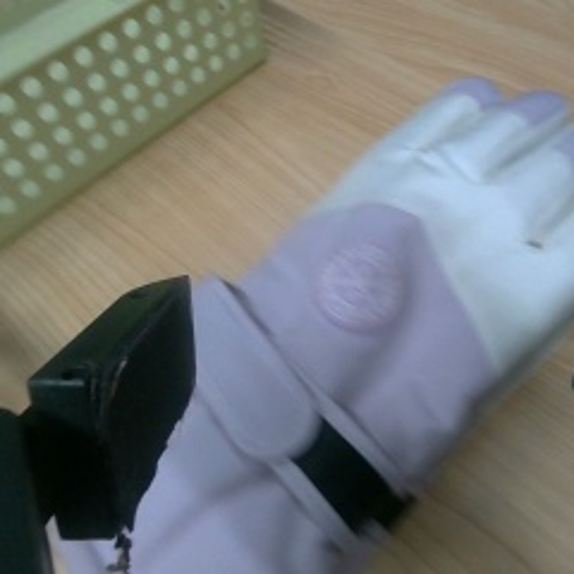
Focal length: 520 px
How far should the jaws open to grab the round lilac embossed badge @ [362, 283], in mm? It's about 27 mm across.
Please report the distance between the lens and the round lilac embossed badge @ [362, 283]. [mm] Estimated at 165 mm.
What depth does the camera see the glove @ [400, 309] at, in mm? Somewhere near 165 mm.
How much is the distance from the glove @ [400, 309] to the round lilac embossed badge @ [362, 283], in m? About 0.015 m, straight-line.
